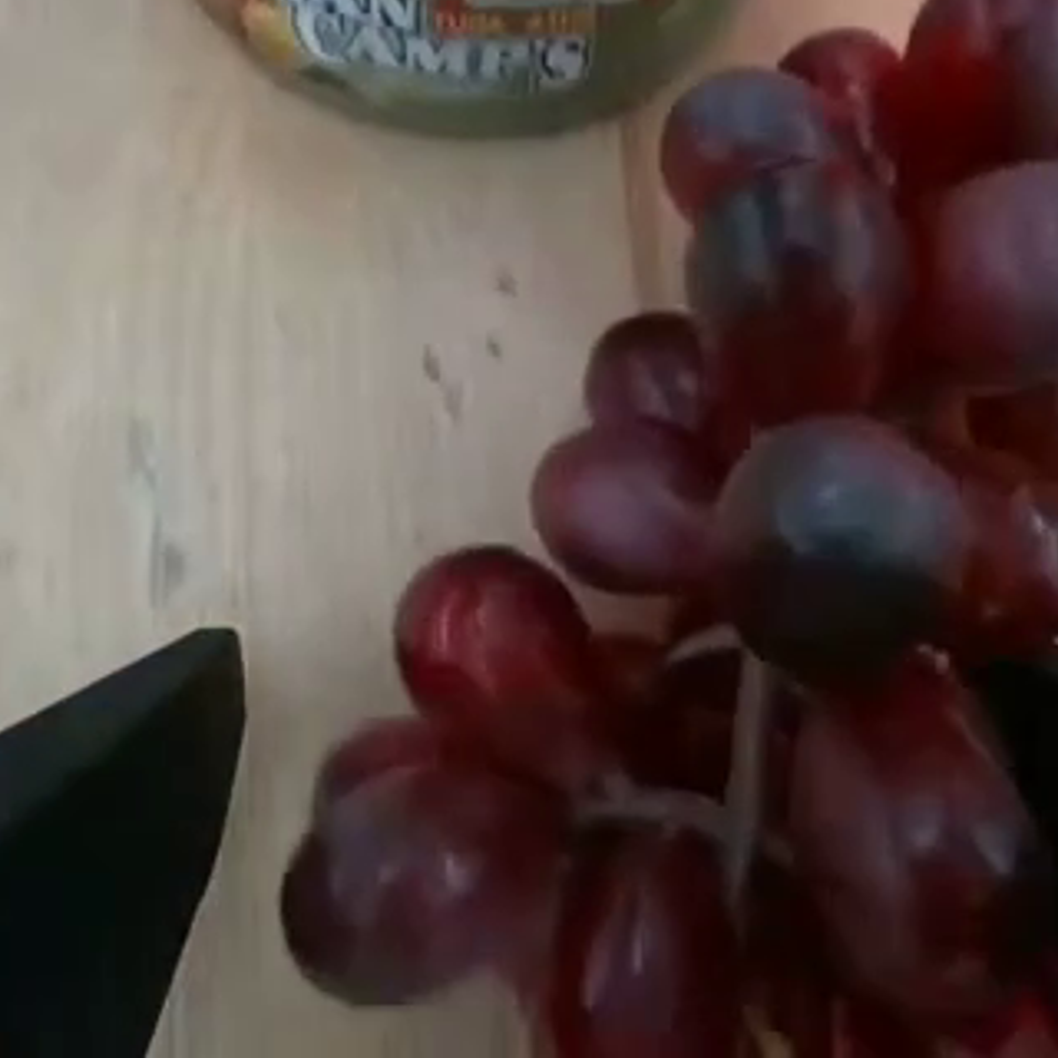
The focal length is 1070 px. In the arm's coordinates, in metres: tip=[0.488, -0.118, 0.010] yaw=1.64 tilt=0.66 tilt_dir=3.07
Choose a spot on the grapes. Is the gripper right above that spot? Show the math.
Grapes: at (854, 497)
Going straight down, the gripper lands at: (593, 662)
Error right in the image ≈ 0.011 m
Error up in the image ≈ 0.006 m
Image right, in the arm's axes = (cos(yaw), sin(yaw)) = (cos(1.64), sin(1.64)) = (-0.069, 0.998)
Image up, in the arm's axes = (-sin(yaw), cos(yaw)) = (-0.998, -0.069)
Move = error right × image right + error up × image up = 0.011 × (-0.069, 0.998) + 0.006 × (-0.998, -0.069) = (-0.007, 0.011) m
Goal = tip + move = (0.488, -0.118) + (-0.007, 0.011) = (0.481, -0.107) m
Distance to move = √((-0.007)² + 0.011²) = 0.013 m
Lined up (within 0.02 m)? 0.013 < 0.02, so yes
